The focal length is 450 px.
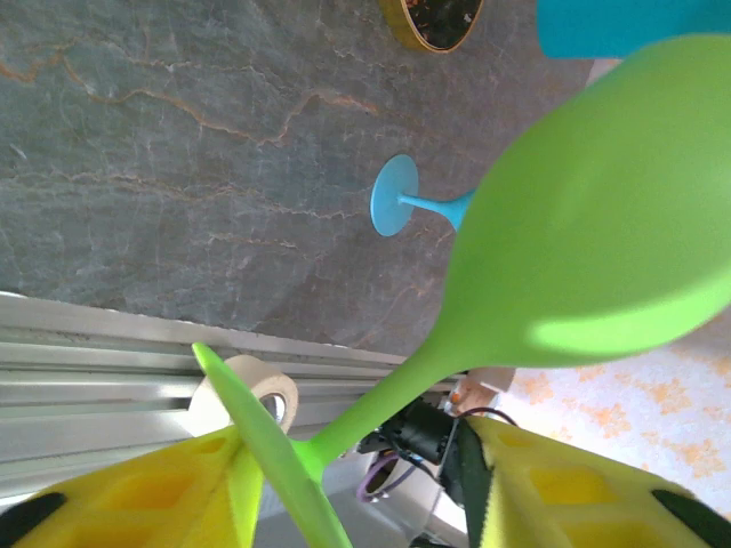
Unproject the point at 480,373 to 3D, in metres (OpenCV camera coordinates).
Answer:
(0.231, 0.190, 0.861)

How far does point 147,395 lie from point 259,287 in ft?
0.32

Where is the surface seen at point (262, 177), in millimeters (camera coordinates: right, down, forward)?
(-61, -61, 282)

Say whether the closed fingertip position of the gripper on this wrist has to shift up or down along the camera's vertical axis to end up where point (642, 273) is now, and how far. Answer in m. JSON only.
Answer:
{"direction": "up", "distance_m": 0.035}

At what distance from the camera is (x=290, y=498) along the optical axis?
0.251 ft

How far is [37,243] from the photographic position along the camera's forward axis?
194 mm

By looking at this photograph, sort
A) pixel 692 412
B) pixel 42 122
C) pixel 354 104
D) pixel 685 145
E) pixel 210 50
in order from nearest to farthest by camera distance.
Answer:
pixel 685 145, pixel 42 122, pixel 210 50, pixel 354 104, pixel 692 412

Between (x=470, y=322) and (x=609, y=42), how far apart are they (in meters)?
0.16

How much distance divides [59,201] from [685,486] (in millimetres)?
867

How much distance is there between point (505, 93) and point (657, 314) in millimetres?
509

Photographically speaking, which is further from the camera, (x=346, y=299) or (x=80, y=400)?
(x=346, y=299)

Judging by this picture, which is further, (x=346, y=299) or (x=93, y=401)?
(x=346, y=299)

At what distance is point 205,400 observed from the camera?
29.0 centimetres

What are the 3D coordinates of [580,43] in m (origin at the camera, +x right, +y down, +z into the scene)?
(0.099, -0.104, 0.200)

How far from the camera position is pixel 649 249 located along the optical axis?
97 millimetres

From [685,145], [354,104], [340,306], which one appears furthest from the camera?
[340,306]

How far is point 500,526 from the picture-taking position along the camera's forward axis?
0.06 meters

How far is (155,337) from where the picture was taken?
0.850 feet

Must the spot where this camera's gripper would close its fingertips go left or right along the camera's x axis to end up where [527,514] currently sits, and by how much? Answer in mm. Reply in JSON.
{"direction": "right", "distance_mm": 20}

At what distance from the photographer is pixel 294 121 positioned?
289 millimetres

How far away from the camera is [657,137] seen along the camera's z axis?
96 millimetres

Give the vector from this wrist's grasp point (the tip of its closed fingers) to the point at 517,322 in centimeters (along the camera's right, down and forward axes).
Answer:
(3.7, -2.3, 1.6)

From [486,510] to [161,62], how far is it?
23.0 centimetres

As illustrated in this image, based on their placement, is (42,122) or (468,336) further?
(42,122)

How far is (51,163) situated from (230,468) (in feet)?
0.59

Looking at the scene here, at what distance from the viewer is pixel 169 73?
21.7cm

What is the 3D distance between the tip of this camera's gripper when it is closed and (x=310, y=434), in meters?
0.35
